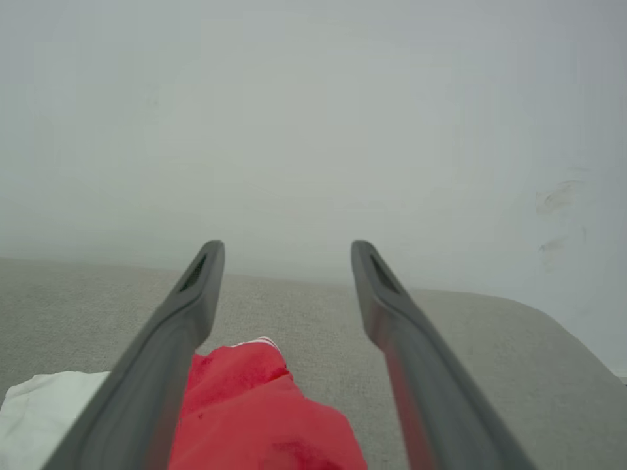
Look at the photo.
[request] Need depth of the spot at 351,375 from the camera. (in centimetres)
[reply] 31.6 centimetres
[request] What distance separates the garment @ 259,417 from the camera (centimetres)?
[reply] 18.8 centimetres
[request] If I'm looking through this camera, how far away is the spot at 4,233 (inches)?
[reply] 25.9 inches
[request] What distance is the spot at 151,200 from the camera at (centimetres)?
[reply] 61.5 centimetres
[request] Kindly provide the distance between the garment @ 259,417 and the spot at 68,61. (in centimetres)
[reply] 68.3 centimetres
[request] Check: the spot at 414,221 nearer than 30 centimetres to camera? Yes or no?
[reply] no
